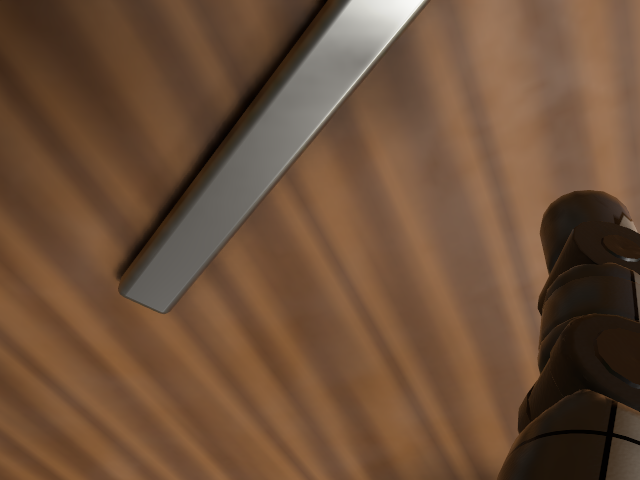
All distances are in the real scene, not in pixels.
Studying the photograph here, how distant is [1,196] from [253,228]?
9.4cm

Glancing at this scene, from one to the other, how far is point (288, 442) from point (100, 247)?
15.6 cm

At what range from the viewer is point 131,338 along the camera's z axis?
0.274 meters

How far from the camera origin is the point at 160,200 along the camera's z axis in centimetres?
23.0

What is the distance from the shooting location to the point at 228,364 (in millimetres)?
289

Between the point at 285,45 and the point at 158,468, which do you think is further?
the point at 158,468

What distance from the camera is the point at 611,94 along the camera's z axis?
0.708ft

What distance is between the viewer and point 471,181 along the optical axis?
0.234 metres

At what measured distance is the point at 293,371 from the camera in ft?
0.968

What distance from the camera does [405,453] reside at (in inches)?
13.54

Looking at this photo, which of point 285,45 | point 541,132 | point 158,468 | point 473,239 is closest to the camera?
point 285,45

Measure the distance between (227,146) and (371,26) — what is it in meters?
0.062

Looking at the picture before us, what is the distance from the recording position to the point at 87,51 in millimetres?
194

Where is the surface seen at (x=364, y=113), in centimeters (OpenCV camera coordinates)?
(1.6, -4.5, 21.4)

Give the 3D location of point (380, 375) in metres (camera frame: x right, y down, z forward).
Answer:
(0.030, 0.067, 0.301)

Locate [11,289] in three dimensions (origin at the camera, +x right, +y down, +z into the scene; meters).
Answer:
(-0.129, 0.021, 0.252)

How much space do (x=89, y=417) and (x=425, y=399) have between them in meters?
0.172

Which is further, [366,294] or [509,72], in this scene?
[366,294]

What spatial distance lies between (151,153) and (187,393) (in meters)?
0.135

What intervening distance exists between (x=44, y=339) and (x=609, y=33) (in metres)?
0.257

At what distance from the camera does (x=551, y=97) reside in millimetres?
215

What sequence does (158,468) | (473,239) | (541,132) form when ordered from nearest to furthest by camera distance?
1. (541,132)
2. (473,239)
3. (158,468)

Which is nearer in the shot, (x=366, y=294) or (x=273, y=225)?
(x=273, y=225)
